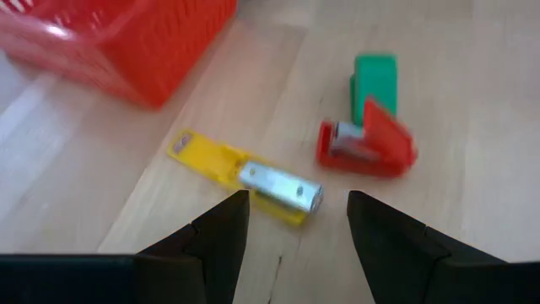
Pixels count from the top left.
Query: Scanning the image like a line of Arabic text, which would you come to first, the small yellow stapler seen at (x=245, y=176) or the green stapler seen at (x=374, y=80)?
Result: the green stapler
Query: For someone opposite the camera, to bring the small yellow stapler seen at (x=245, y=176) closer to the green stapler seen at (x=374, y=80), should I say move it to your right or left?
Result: left
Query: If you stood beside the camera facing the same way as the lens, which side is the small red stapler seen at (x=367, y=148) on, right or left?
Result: right
